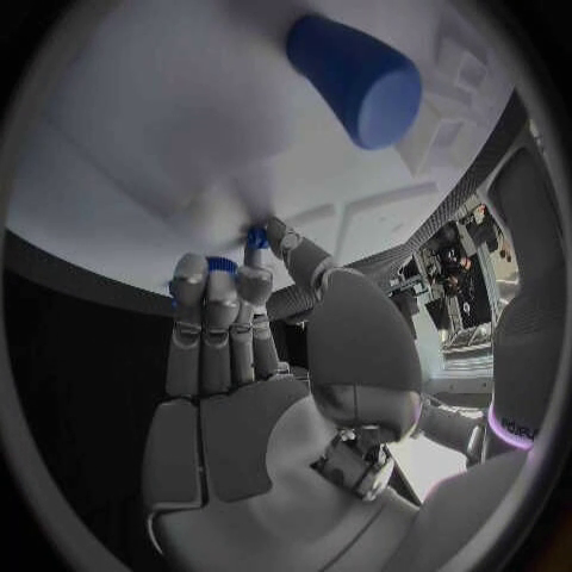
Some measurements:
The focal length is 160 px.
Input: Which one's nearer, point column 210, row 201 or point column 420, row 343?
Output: Point column 210, row 201.
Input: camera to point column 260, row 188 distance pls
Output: 3.6 inches.
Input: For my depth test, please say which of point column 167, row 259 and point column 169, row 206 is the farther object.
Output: Point column 167, row 259.
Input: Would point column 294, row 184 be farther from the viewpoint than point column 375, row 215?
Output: No.
